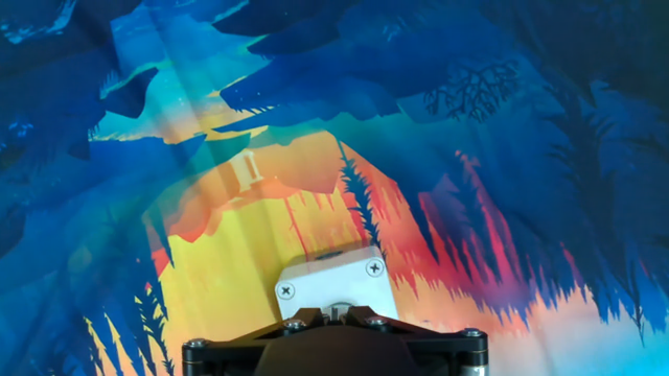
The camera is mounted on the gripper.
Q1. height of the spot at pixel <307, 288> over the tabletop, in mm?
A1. 79 millimeters

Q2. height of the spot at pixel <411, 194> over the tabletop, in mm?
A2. 0 millimeters

